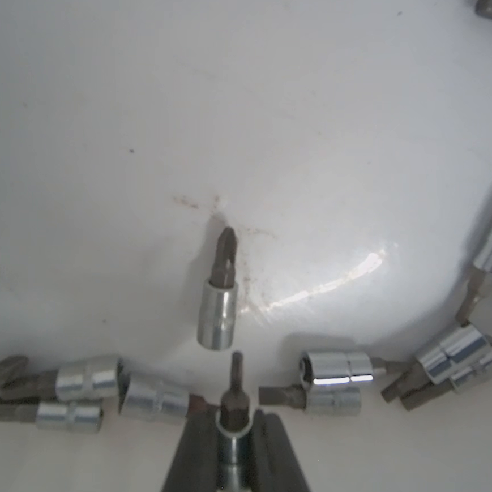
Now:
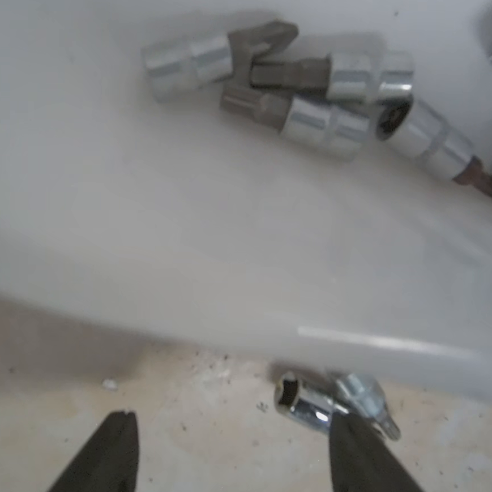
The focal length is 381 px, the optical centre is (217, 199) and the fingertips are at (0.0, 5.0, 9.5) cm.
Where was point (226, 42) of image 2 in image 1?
out of view
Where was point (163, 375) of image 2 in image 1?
out of view
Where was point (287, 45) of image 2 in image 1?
[24, 367]
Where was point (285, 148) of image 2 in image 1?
[50, 433]
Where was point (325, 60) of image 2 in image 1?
[54, 373]
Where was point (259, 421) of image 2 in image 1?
out of view
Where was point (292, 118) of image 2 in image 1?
[40, 419]
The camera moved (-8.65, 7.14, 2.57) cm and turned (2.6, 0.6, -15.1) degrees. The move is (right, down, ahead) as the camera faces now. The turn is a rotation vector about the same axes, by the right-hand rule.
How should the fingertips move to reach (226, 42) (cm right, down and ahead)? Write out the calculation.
Same point in image 1: out of view, so can't triangulate
Estimated depth ≈ 8.1 cm
Right of the camera ≈ 0.2 cm
Down from the camera ≈ -3.2 cm
Offset = (right, down, depth) - fingertips = (0.2, -3.2, 8.1) - (0.0, 5.0, 9.5) = (0.2, -8.2, -1.4) cm
Between the fingers? no
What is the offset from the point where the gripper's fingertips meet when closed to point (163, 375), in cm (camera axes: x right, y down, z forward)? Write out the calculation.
Same point in image 1: out of view, so can't triangulate
Estimated depth ≈ 10.6 cm
Right of the camera ≈ -1.5 cm
Down from the camera ≈ 4.6 cm
Offset = (right, down, depth) - fingertips = (-1.5, 4.6, 10.6) - (0.0, 5.0, 9.5) = (-1.5, -0.4, 1.1) cm
Between the fingers? maybe
